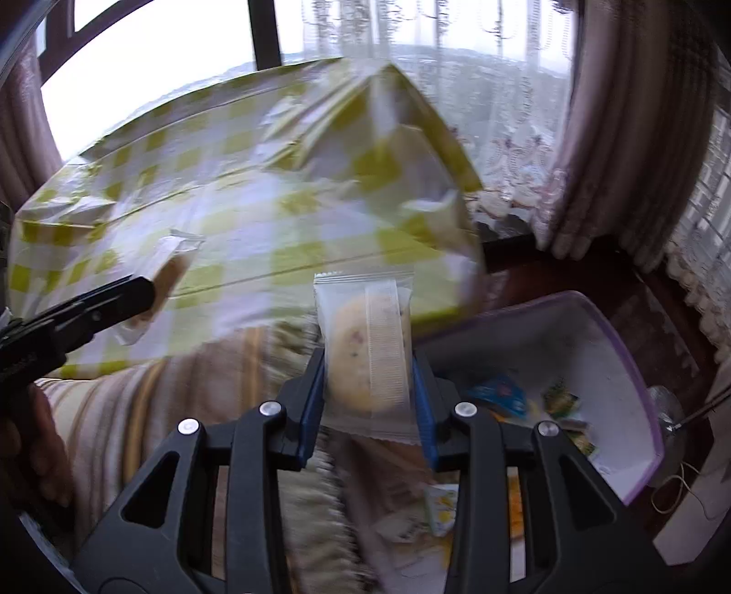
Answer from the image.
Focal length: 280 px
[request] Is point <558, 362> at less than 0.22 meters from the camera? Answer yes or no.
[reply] No.
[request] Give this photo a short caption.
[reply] Gripper holding a wrapped snack
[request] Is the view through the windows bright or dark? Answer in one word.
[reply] Bright
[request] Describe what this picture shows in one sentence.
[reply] A black gripper holds a clear-wrapped snack in front of a yellow and white checked cloth, with a striped fabric and a white bin of packets below and curtained windows behind.
